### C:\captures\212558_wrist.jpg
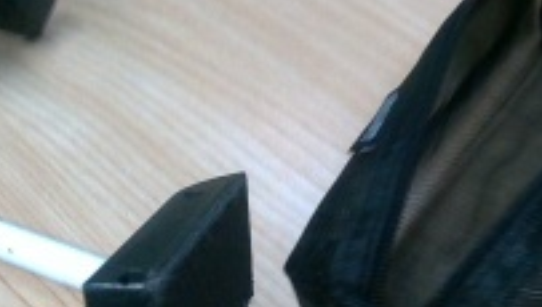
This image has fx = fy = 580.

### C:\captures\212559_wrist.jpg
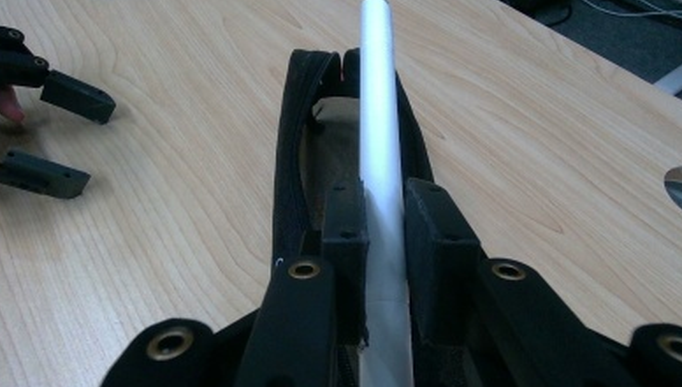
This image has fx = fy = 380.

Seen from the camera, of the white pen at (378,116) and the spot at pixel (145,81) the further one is the spot at pixel (145,81).
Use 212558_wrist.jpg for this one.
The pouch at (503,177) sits 21 cm from the camera.
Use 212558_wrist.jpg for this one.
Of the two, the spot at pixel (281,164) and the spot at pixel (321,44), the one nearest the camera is the spot at pixel (281,164).
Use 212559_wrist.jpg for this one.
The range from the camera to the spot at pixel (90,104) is 26 cm.
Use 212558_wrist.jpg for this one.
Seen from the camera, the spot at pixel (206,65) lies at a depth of 28 cm.
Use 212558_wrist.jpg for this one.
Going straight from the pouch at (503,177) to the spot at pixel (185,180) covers 12 cm.
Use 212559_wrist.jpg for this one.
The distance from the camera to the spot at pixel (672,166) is 26 cm.
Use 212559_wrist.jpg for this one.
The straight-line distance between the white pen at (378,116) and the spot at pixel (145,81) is 26 cm.
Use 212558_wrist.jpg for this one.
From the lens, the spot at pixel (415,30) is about 28 cm away.
